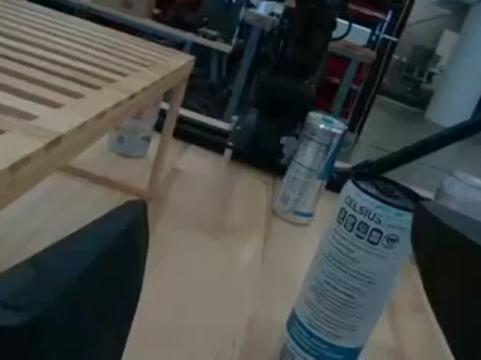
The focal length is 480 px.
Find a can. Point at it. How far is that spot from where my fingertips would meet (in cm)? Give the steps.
Where the fingertips would meet: pixel (292, 229), depth ≈ 11.0 cm
Can: pixel (365, 246), depth ≈ 30.5 cm
Ahead = object depth - fingertip depth = 30.5 - 11.0 = 19.5 cm
Right of the fingertips ≈ 6.4 cm
Down from the fingertips ≈ 4.5 cm
Total distance = √(ahead² + right² + down²) = √(19.5² + 6.4² + 4.5²) = 21.0 cm
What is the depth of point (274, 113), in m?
0.76
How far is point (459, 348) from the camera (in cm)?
8.9
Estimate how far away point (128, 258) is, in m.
0.09
